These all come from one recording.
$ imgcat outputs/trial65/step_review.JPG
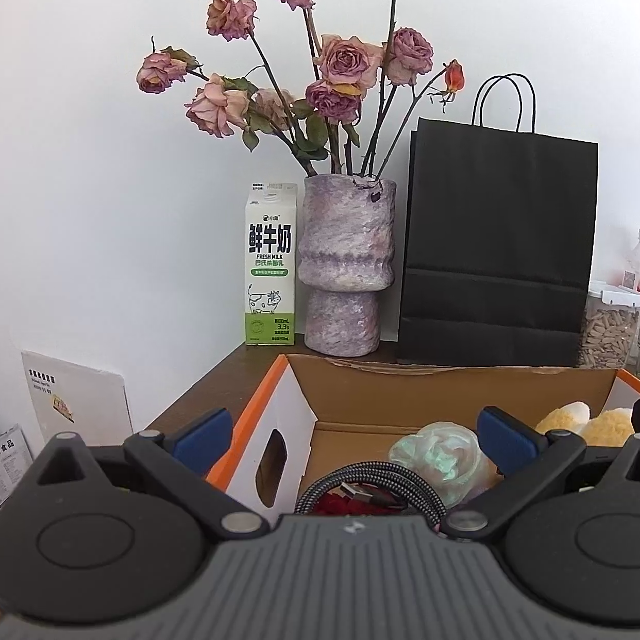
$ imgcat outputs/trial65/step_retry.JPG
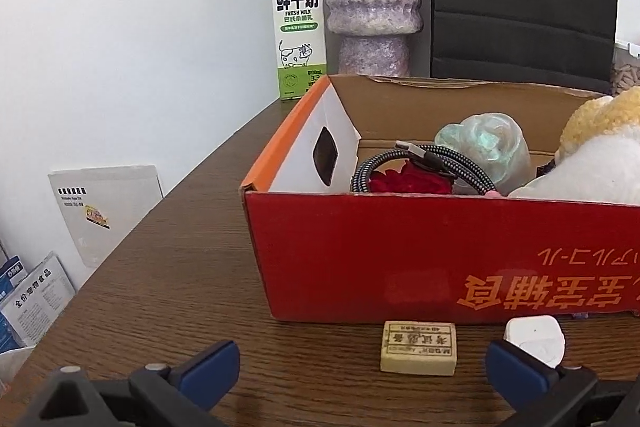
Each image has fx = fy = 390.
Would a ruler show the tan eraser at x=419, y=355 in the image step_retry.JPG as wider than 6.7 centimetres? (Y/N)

N

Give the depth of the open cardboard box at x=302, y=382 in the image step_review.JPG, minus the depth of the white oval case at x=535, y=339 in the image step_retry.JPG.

17.4 centimetres

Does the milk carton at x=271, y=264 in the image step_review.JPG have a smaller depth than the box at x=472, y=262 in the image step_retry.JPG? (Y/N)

N

